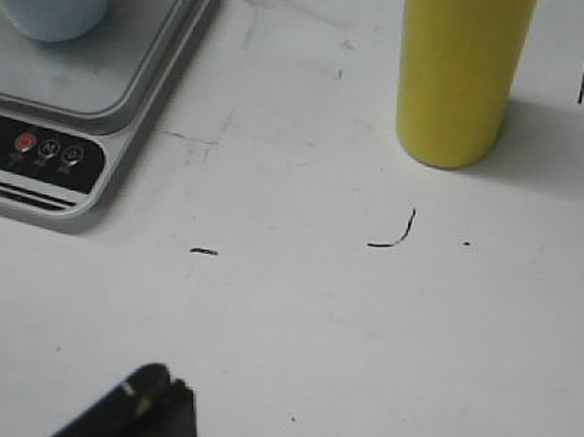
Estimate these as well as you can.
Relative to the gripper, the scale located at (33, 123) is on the left.
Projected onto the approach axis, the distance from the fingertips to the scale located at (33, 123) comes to 11.8 inches.
